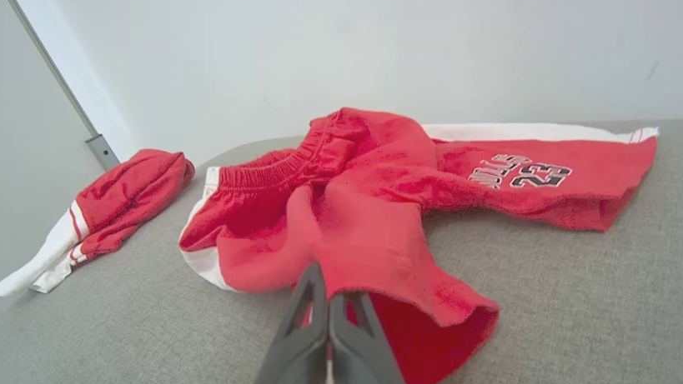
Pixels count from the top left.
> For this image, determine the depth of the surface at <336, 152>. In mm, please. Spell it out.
three hundred sixty-two millimetres
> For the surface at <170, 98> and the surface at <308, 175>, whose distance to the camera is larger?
the surface at <170, 98>
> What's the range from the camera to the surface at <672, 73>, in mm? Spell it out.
four hundred forty-nine millimetres
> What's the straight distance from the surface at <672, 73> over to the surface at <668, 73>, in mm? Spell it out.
four millimetres
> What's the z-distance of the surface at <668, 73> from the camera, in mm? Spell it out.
four hundred fifty-one millimetres
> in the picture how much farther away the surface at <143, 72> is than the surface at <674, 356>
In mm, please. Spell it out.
eight hundred thirty-four millimetres
